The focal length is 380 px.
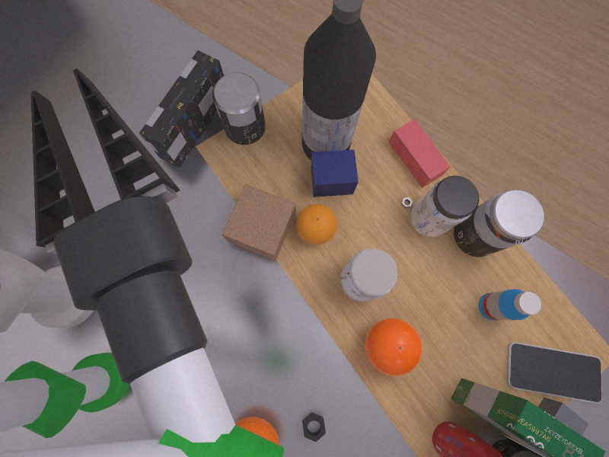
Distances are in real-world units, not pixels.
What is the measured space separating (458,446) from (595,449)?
147mm

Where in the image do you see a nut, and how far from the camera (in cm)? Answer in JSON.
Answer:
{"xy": [319, 433], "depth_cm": 55.4}

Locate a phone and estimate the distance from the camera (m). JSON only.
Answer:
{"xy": [554, 372], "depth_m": 0.586}

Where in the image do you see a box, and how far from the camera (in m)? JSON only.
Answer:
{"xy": [184, 110], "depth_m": 0.594}

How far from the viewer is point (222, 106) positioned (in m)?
0.575

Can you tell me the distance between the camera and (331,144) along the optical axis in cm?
59.4

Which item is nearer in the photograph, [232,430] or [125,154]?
[232,430]

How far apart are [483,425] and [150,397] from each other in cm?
54.7

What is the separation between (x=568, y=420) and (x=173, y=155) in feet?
2.353

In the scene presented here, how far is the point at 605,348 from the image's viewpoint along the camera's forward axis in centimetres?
60.4

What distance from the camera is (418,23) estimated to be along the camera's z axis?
5.417 feet

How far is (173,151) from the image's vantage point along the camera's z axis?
0.623m

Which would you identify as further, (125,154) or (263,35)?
(263,35)

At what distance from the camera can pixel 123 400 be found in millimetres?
575

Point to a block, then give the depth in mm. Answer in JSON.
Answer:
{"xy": [419, 153], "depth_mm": 636}

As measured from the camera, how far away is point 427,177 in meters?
0.630

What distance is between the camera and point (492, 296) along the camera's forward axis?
580 millimetres

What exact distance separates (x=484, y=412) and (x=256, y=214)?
0.413 metres

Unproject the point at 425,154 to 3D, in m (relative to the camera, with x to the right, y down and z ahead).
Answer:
(0.203, -0.124, 0.636)

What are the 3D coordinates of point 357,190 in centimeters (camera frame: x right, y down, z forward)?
(9.3, -6.6, 66.2)

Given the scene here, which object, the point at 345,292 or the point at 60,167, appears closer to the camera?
the point at 60,167
